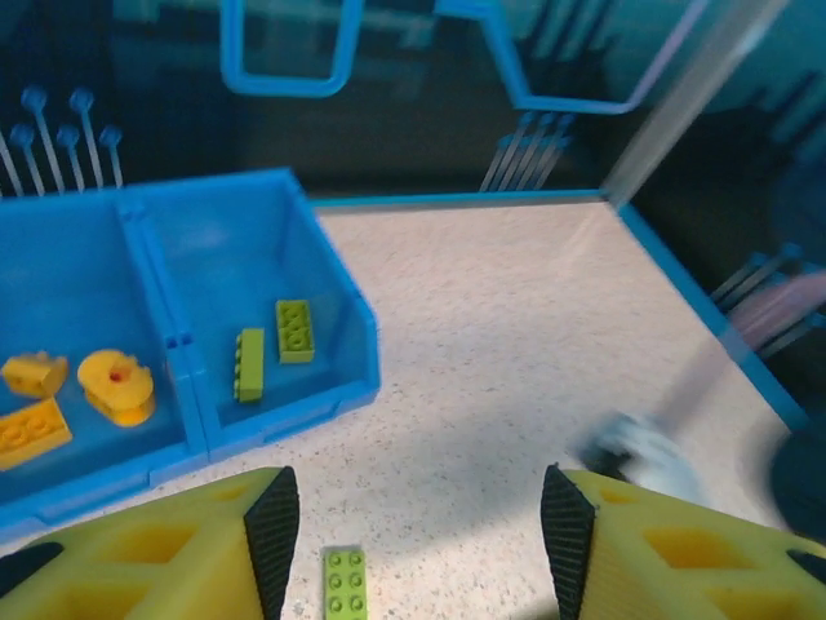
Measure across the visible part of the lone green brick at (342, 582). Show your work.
True span ≈ 3.3 cm
Edge pixels: (323, 583), (366, 582)
Span in the image = √((366 − 323)² + (583 − 582)²) = 43 px
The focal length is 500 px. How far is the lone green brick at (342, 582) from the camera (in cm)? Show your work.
Depth = focal length × true span / span in the image = 500 × 3.3 / 43 = 38.4 cm
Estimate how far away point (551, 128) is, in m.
0.752
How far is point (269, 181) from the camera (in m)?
0.495
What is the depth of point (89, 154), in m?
0.521
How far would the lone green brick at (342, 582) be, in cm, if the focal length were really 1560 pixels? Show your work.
Depth = focal length × true span / span in the image = 1560 × 3.3 / 43 = 119.7 cm
